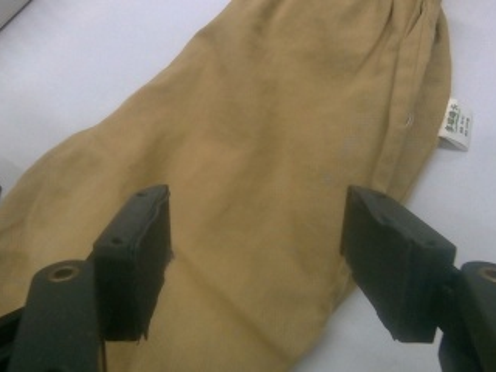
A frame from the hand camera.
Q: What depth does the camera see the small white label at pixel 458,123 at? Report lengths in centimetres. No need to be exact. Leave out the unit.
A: 18
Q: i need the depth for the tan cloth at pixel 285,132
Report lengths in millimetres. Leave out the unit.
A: 189
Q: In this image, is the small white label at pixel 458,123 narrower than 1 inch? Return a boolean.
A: True
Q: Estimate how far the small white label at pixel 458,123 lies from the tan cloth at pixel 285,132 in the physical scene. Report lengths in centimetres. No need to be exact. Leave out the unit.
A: 9
